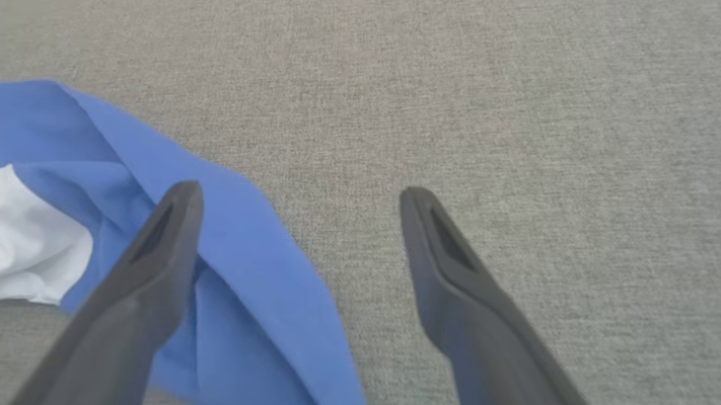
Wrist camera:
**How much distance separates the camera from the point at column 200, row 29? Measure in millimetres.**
243 mm

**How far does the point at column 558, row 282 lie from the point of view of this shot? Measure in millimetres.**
157 mm

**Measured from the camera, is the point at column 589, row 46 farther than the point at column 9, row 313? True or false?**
True

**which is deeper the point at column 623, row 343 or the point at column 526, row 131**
The point at column 526, row 131

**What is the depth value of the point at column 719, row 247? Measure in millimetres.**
160 mm

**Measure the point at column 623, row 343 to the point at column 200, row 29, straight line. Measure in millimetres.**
218 mm

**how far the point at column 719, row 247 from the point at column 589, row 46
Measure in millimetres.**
91 mm

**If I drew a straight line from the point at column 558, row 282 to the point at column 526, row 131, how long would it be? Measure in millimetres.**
57 mm

